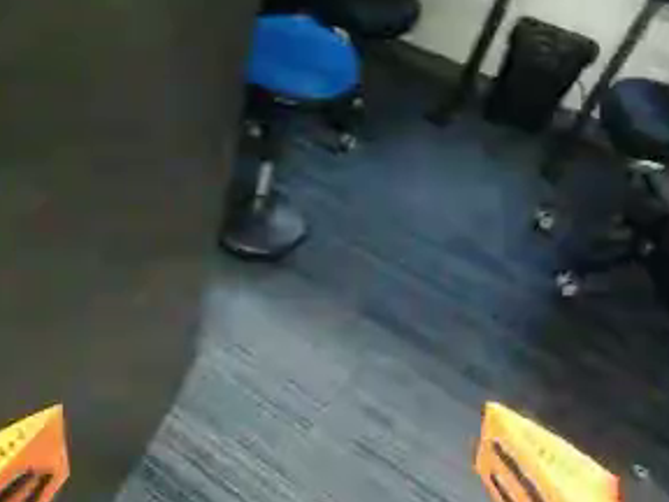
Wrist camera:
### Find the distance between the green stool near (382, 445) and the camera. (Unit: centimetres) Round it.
not in frame

